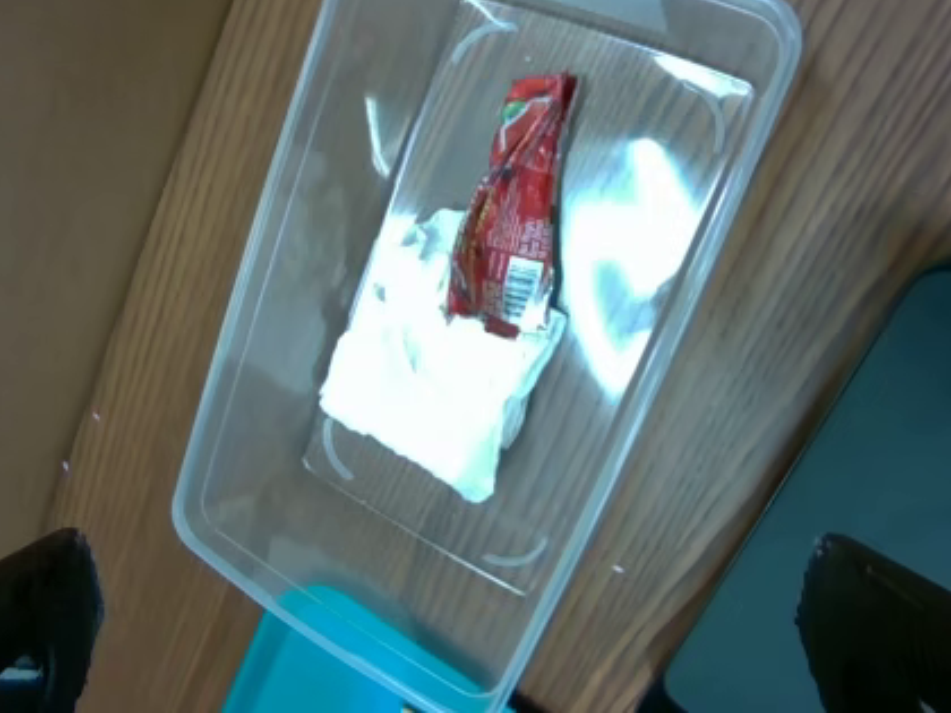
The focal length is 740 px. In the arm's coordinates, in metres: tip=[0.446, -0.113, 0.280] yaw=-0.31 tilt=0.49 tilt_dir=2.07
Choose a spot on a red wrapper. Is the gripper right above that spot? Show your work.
Red wrapper: at (501, 286)
Going straight down, the gripper lands at: (662, 323)
Offset right in the image ≈ -0.073 m
Offset up in the image ≈ 0.019 m
Image right, in the arm's axes = (cos(yaw), sin(yaw)) = (cos(-0.31), sin(-0.31)) = (0.952, -0.305)
Image up, in the arm's axes = (-sin(yaw), cos(yaw)) = (0.305, 0.952)
Move = offset right × image right + offset up × image up = -0.073 × (0.952, -0.305) + 0.019 × (0.305, 0.952) = (-0.064, 0.040) m
New position = tip + move = (0.446, -0.113) + (-0.064, 0.040) = (0.382, -0.073) m
Distance to move = √((-0.064)² + 0.040²) = 0.075 m
Lined up (within 0.02 m)? 0.075 ≥ 0.02, so no
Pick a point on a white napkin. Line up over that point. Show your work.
White napkin: at (431, 381)
Going straight down, the gripper lands at: (662, 323)
Offset right in the image ≈ -0.115 m
Offset up in the image ≈ -0.034 m
Image right, in the arm's axes = (cos(yaw), sin(yaw)) = (cos(-0.31), sin(-0.31)) = (0.952, -0.305)
Image up, in the arm's axes = (-sin(yaw), cos(yaw)) = (0.305, 0.952)
Move = offset right × image right + offset up × image up = -0.115 × (0.952, -0.305) + (-0.034) × (0.305, 0.952) = (-0.120, 0.003) m
New position = tip + move = (0.446, -0.113) + (-0.120, 0.003) = (0.326, -0.110) m
Distance to move = √((-0.120)² + 0.003²) = 0.120 m
Lined up to begin with (within 0.02 m)? 0.120 ≥ 0.02, so no
